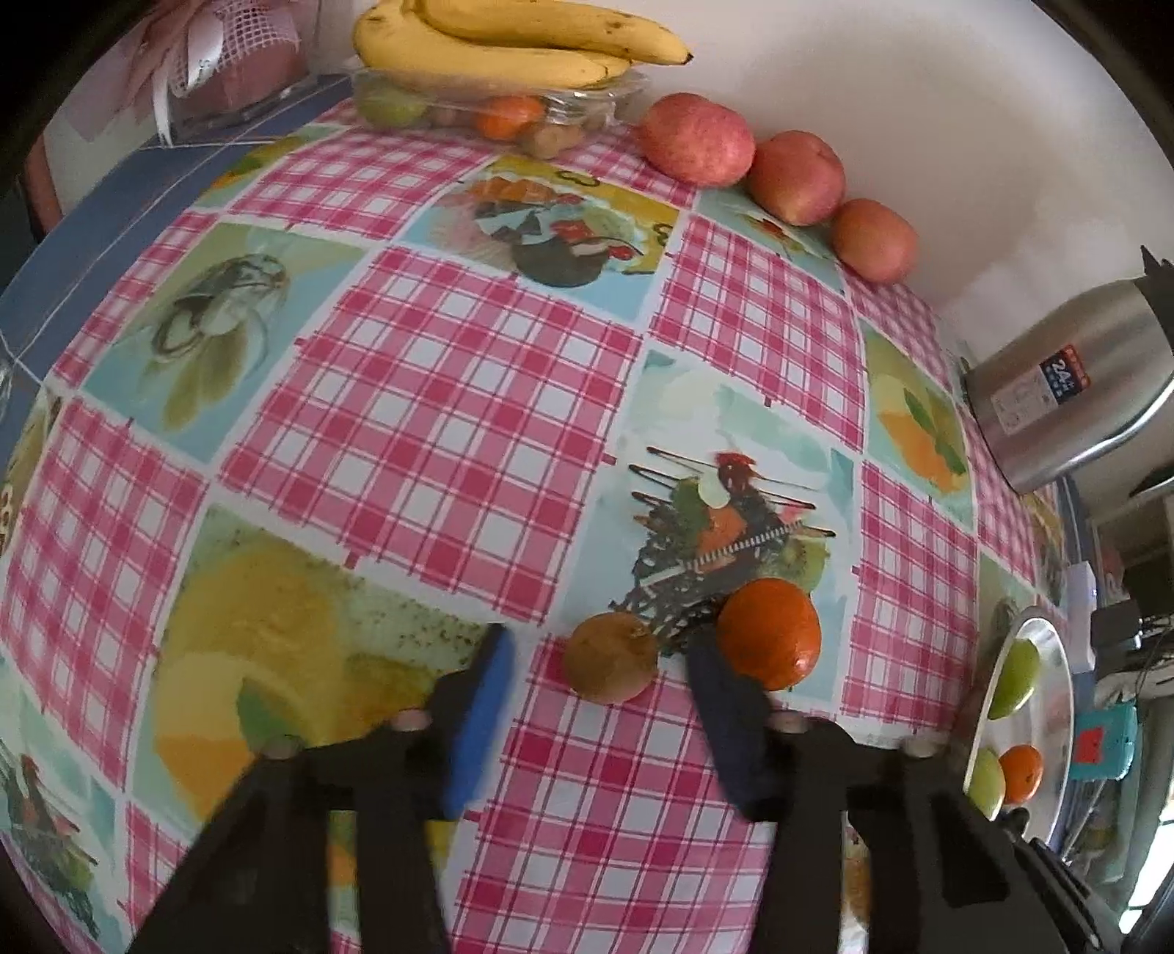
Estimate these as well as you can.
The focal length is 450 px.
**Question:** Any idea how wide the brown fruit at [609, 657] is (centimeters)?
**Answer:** roughly 2.5cm

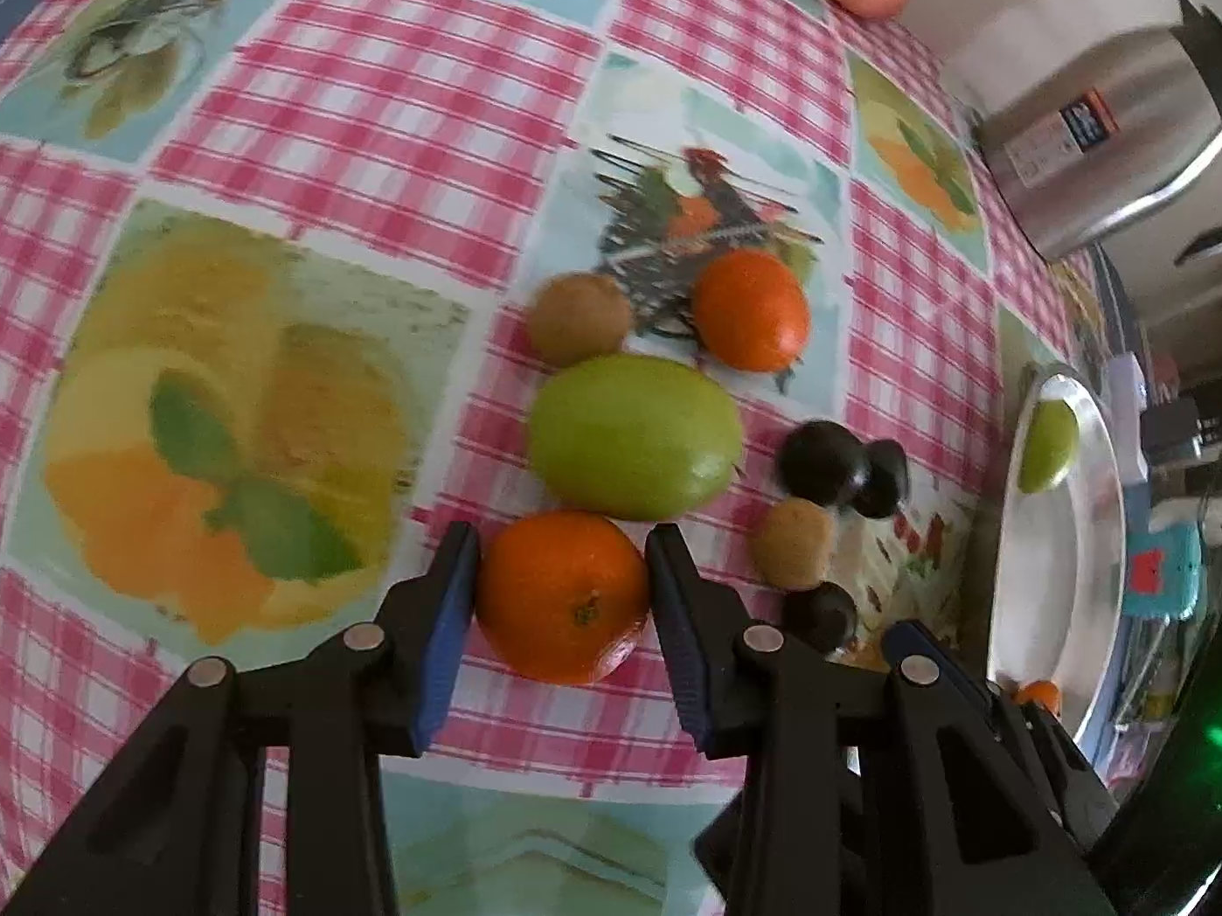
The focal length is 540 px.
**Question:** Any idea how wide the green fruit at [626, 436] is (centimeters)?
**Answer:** roughly 5.0cm

